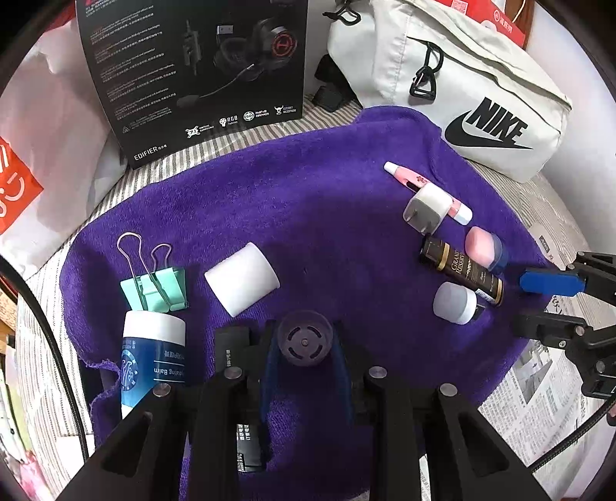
Check which of the mint binder clip at [156, 291] and the purple towel at [308, 200] is farther from the camera. Reply in plain English.

Probably the purple towel.

Check which of the blue-and-white balm tube at [152, 355] and the small round greyish cap at [304, 343] is farther from the camera. Reply in plain English.

Probably the small round greyish cap.

Check which of pixel [348, 372] and the white roll at [243, 279] is farther from the camera. Reply in plain English.

Probably the white roll at [243, 279].

Check which of pixel [334, 90] and pixel [433, 179] is farther from the camera. Reply in plain English.

Probably pixel [334, 90].

